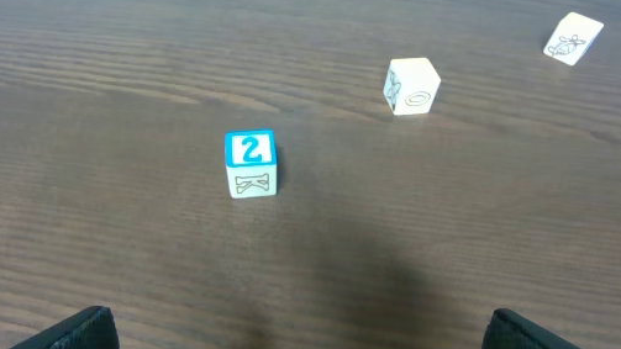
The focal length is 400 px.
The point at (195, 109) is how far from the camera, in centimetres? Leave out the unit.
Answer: 30.5
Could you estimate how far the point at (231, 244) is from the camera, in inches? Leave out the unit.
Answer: 9.2
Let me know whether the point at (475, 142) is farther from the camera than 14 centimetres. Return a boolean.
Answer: True
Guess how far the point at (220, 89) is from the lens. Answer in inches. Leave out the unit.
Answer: 12.7
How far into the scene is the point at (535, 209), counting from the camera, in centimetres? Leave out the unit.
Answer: 26.4
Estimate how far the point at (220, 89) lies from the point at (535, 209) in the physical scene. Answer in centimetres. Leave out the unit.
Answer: 24.4
